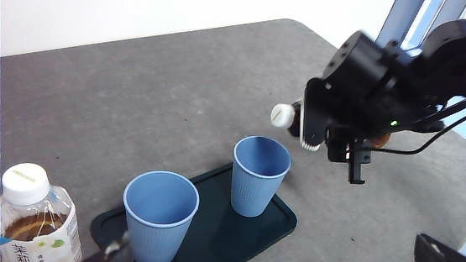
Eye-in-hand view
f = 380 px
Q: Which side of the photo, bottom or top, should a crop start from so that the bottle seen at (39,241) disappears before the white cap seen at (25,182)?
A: Bottom
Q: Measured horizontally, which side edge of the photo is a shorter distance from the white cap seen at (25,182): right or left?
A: Left
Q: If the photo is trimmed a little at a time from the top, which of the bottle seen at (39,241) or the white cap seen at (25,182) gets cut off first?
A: The white cap
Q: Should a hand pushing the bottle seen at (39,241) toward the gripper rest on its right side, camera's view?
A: No
